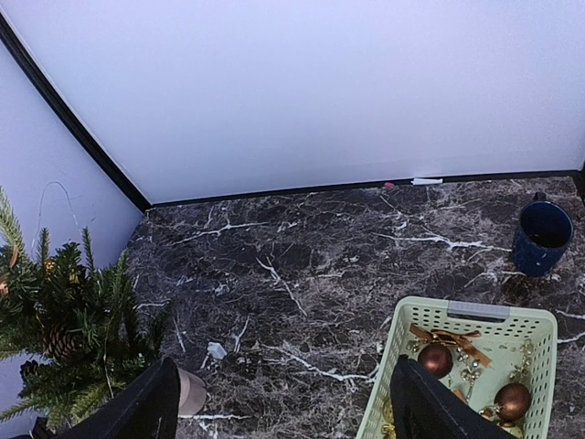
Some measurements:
### Is the brown ribbon bow located at 445,337 at a distance of less than 20 cm from the tips of the gripper fingers? Answer yes or no.
no

### side-to-side offset of the pale green basket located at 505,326 from fingertips
right: 27.9 cm

### Looking at this photo, what's the depth of the pale green basket?
31.3 cm

